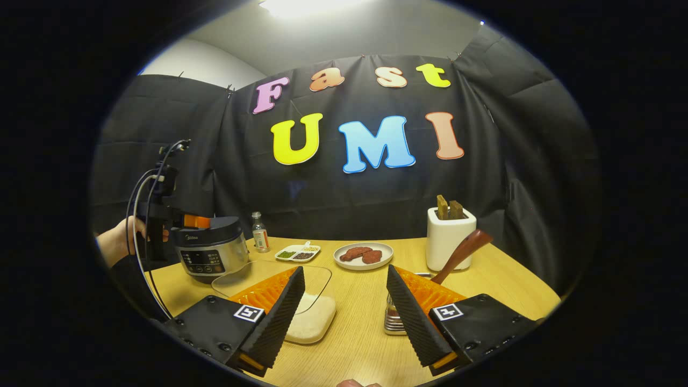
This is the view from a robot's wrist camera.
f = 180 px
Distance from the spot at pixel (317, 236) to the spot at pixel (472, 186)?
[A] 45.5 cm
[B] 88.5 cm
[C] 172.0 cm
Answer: [B] 88.5 cm
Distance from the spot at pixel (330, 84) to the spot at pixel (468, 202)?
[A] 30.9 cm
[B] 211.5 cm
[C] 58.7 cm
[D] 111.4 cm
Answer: [D] 111.4 cm
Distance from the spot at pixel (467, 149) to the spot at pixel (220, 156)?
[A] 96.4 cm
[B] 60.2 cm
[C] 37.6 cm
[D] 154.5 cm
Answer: [D] 154.5 cm
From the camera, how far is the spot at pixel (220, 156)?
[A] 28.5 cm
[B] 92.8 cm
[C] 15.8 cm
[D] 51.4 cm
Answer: [B] 92.8 cm
